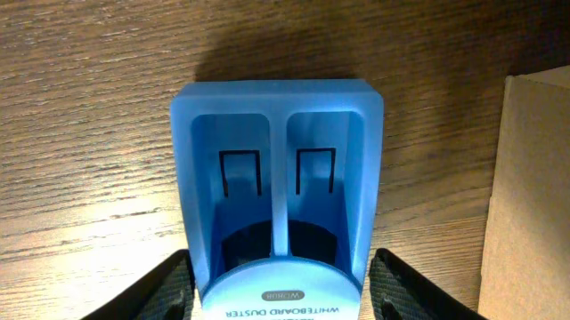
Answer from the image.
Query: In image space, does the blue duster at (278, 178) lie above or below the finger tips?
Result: above
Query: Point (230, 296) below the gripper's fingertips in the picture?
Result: yes
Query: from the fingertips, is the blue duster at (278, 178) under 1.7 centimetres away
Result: no
